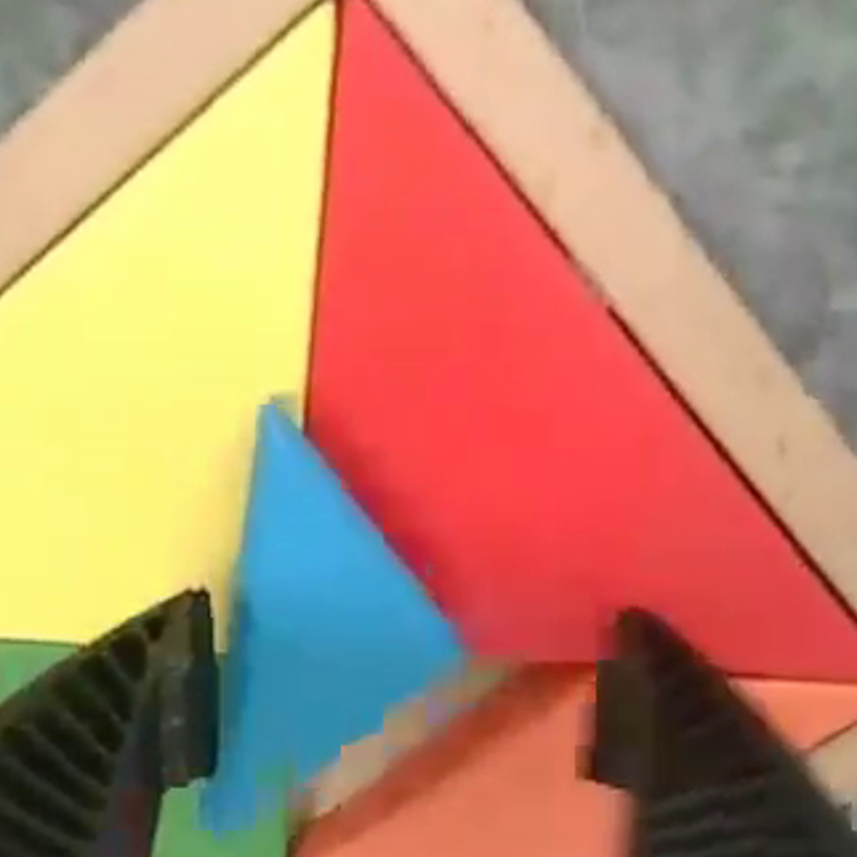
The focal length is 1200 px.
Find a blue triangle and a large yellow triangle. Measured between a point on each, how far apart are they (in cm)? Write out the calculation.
Blue triangle: pixel (312, 610), depth ≈ 13.5 cm
Large yellow triangle: pixel (62, 421), depth ≈ 13.4 cm
Gap across the image ≈ 3.5 cm
Depth gap = 13.5 - 13.4 = 0.1 cm
Total distance = √(gap across the image² + depth gap²) = √(3.5² + 0.1²) = 3.5 cm
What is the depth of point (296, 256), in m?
0.12
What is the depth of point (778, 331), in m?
0.14
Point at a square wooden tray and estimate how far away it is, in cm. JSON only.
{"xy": [722, 373], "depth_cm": 13.2}
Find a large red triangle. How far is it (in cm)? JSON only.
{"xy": [509, 397], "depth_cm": 13.2}
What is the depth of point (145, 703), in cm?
11.0
